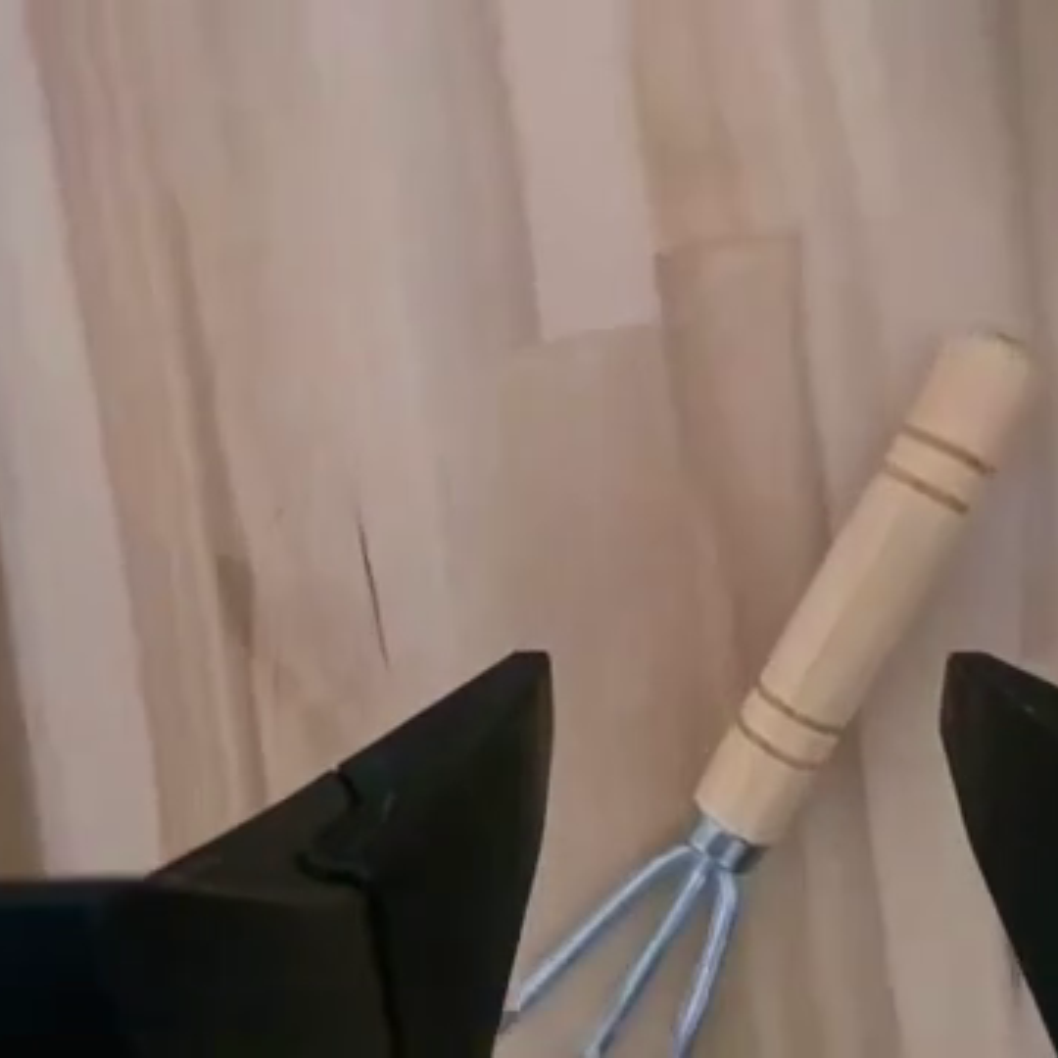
From the image, the width of the wooden handle located at (x=891, y=545) is estimated at 0.6in.
Tip to tip, the wooden handle located at (x=891, y=545) measures about 3.6in.
